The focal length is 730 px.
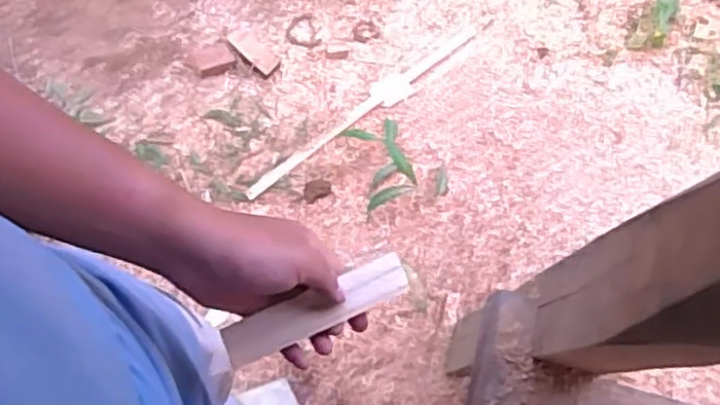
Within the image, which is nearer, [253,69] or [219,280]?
[219,280]

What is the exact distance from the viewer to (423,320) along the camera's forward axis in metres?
1.355

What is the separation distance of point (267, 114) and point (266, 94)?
2.61 inches

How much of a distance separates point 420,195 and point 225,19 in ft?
2.484

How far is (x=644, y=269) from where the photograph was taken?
1.372 ft

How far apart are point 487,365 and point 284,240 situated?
241mm

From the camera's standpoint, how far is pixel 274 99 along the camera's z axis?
179.2 centimetres

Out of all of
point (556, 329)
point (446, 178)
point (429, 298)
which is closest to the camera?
point (556, 329)

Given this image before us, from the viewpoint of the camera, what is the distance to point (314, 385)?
1.345m

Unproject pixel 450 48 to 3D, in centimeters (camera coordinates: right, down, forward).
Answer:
(24.3, -41.5, 196.7)

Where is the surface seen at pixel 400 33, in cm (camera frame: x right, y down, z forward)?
(11.0, -45.7, 197.0)

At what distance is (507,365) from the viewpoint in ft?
2.087

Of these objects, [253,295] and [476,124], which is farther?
[476,124]

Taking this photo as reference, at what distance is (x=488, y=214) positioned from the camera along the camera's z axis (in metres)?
1.464

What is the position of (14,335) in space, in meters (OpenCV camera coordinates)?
(-0.146, 0.057, 0.310)

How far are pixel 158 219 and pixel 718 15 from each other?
195.4 cm

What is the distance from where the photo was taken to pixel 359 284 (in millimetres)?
575

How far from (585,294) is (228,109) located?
4.480 ft

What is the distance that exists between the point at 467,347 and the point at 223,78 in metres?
1.036

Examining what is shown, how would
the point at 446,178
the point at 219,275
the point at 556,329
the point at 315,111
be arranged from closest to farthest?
the point at 219,275 < the point at 556,329 < the point at 446,178 < the point at 315,111

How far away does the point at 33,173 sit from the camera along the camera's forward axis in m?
0.455

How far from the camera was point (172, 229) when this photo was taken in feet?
1.571
